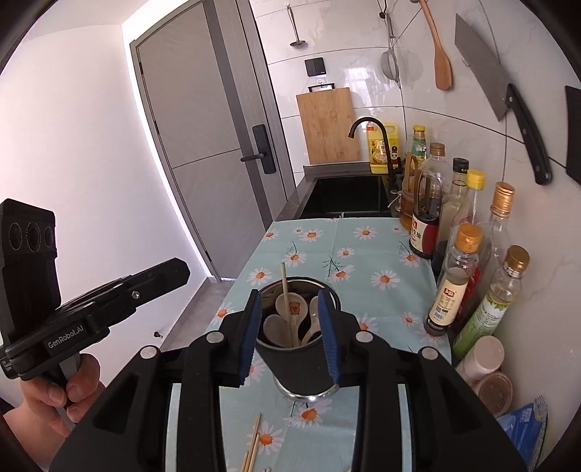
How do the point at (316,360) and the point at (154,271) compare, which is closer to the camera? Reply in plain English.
Pretty sure it's the point at (154,271).

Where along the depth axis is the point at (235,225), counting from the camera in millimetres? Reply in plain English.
Somewhere near 1516mm.

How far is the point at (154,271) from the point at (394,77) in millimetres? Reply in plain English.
~967mm

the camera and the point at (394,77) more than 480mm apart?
yes

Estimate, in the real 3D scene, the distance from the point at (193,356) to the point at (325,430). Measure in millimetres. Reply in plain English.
My estimate is 284mm.

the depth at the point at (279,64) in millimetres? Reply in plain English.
Roughly 814mm.

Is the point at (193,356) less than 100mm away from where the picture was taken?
yes

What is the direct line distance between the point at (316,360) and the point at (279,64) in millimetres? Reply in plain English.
Around 1140mm.

